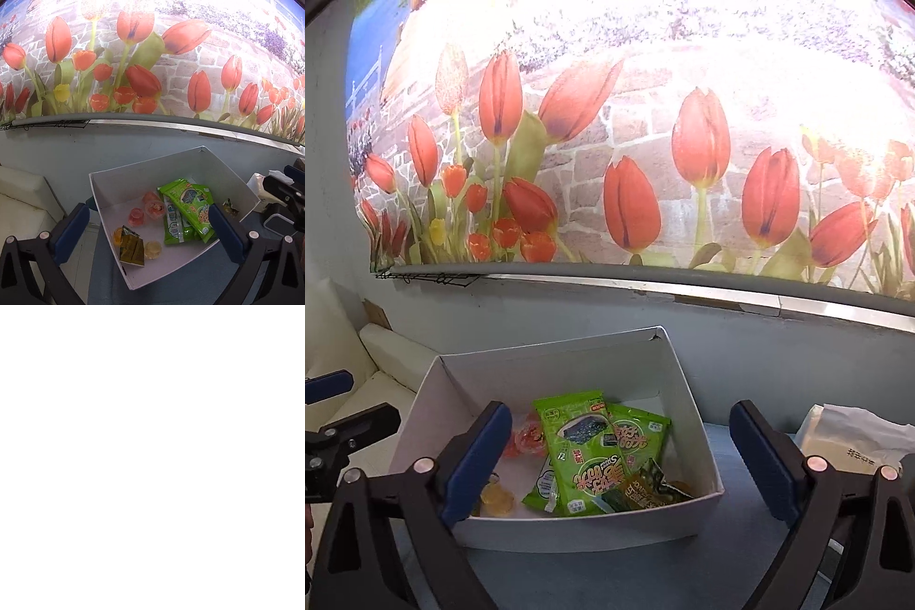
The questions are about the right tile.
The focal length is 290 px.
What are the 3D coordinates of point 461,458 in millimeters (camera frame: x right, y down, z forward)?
(-46, 46, 71)

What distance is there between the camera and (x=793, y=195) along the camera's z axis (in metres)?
0.220

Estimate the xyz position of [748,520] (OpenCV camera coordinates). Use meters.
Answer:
(0.144, 0.222, 0.211)

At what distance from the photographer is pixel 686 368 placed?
40.6cm

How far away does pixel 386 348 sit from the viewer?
30.74 inches

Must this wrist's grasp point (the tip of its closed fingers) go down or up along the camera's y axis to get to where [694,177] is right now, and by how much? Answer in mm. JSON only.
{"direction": "up", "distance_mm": 170}

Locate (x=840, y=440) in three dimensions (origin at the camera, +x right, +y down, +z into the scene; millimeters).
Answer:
(207, 117, 175)

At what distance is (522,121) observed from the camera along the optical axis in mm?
283

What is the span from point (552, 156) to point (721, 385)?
38.1 centimetres

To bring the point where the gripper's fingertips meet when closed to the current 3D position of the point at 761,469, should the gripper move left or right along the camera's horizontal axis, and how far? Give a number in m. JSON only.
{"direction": "right", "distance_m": 0.046}

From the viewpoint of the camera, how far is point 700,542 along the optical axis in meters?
0.203

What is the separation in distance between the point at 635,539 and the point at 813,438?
190 mm

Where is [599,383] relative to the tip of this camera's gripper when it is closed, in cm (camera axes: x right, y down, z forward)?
(-1.8, 5.4, 22.8)

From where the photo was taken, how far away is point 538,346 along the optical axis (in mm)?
322

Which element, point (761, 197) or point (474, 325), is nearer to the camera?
point (761, 197)

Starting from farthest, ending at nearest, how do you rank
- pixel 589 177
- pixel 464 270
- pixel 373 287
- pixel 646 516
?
pixel 373 287, pixel 464 270, pixel 589 177, pixel 646 516

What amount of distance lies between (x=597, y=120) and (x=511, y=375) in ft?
1.017

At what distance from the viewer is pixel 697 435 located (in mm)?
213

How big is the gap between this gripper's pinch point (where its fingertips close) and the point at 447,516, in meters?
0.089

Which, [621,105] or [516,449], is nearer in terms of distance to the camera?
[621,105]

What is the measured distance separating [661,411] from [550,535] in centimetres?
22.6

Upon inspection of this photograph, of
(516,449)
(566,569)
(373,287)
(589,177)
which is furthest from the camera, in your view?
(373,287)

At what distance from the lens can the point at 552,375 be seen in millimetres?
342

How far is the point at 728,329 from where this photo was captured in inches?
14.04

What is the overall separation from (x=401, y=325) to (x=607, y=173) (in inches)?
34.74

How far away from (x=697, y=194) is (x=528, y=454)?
33.7cm

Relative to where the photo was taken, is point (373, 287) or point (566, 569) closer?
point (566, 569)
